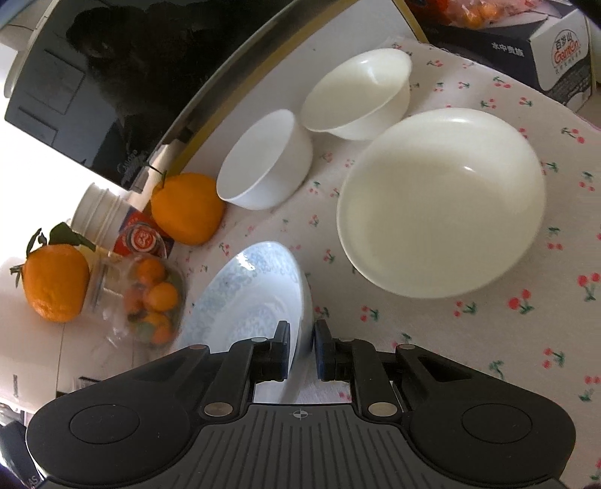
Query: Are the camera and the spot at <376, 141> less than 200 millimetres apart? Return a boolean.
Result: True
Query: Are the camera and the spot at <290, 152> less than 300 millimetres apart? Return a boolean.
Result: True
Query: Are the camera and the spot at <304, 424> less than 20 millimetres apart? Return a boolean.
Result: False
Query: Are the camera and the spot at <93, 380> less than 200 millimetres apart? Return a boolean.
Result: False
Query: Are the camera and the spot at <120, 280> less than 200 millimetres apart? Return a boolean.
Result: False
